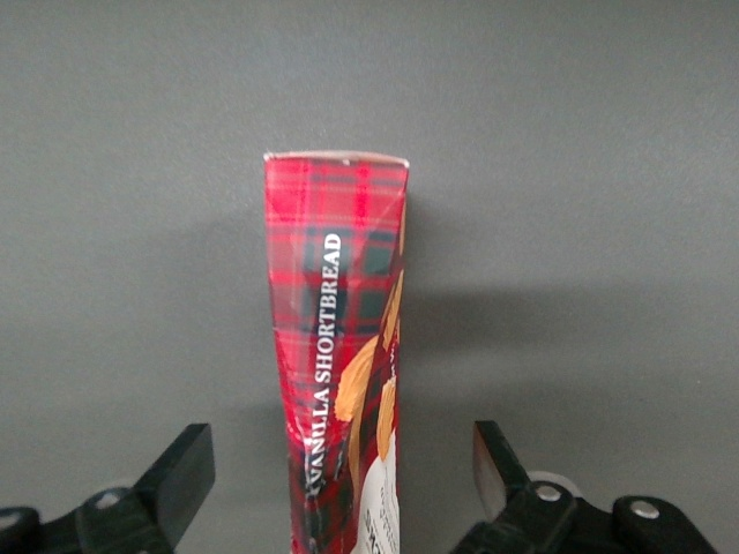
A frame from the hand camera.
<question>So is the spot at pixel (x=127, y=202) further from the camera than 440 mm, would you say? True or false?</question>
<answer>false</answer>
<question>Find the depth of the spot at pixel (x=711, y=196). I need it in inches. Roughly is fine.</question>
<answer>It's roughly 9 in from the lens.</answer>
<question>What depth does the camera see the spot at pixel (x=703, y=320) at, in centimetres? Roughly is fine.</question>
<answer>About 23 cm from the camera.</answer>
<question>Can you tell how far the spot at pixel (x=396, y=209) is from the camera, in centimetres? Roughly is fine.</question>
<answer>The depth is 13 cm.</answer>
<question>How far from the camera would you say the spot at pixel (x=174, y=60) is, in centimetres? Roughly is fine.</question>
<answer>It's roughly 22 cm from the lens.</answer>
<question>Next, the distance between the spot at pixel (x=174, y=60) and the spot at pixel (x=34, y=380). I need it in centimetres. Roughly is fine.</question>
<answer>18 cm</answer>
